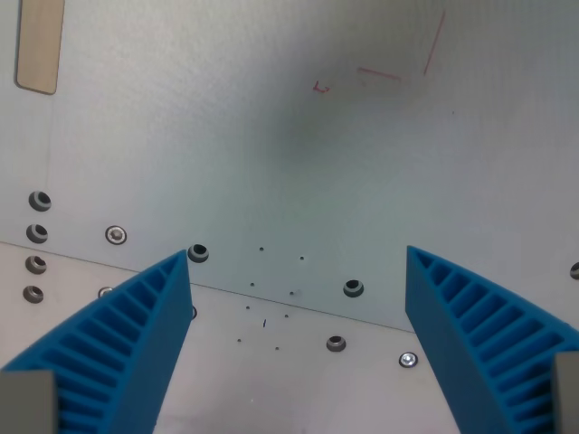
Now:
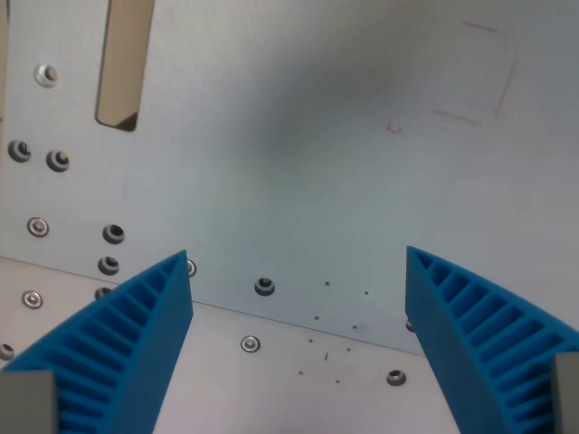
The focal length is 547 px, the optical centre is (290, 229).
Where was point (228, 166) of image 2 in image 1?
[153, 130]
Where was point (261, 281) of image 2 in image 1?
[196, 248]
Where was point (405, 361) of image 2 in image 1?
[345, 326]
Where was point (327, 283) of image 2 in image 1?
[261, 249]
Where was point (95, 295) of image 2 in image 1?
[26, 263]
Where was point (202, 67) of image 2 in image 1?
[119, 26]
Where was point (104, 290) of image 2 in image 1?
[36, 259]
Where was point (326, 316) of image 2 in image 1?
[262, 282]
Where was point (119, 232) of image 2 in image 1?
[47, 200]
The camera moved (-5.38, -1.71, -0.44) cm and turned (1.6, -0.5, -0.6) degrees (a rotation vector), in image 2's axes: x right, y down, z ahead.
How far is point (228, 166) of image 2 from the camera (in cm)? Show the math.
Same point in image 1: (153, 130)
Lens distortion: small
With the camera's turn undone = (153, 130) rotated by (-1.6, 0.5, 0.6) degrees = (160, 145)
Shift in x = 160 - 228 = -68 px
Pixels from centre = 160 - 290 = -130 px
Depth = (focal length * move right - pixels from centre * move ahead) / shift = (547 * (-5.38) - (-130) * (-0.44)) / (-68) = (-2942.86 - 57.2) / (-68) = -3000.06 / (-68) = 44.1 cm
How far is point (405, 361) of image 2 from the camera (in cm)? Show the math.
Same point in image 1: (345, 326)
Lens distortion: small
With the camera's turn undone = (345, 326) rotated by (-1.6, 0.5, 0.6) degrees = (349, 343)
Shift in x = 349 - 405 = -56 px
Pixels from centre = 349 - 290 = 59 px
Depth = (focal length * move right - pixels from centre * move ahead) / shift = (547 * (-5.38) - 59 * (-0.44)) / (-56) = (-2942.86 - (-25.96)) / (-56) = -2916.9 / (-56) = 52.1 cm
